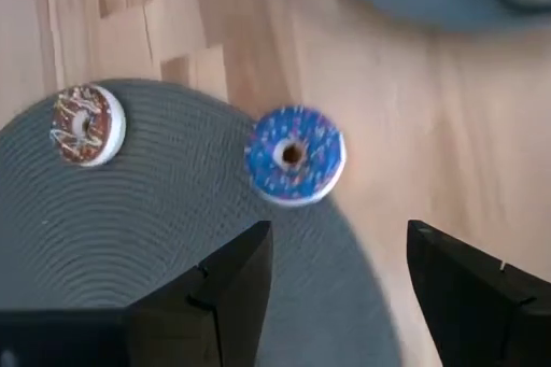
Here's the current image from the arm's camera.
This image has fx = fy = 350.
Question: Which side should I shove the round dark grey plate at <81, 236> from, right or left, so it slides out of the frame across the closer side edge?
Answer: Right

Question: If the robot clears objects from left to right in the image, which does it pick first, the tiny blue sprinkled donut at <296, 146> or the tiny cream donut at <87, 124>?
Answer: The tiny cream donut

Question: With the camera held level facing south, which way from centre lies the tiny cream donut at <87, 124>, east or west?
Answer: East

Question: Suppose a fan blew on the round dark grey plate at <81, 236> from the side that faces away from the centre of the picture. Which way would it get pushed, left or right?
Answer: Right

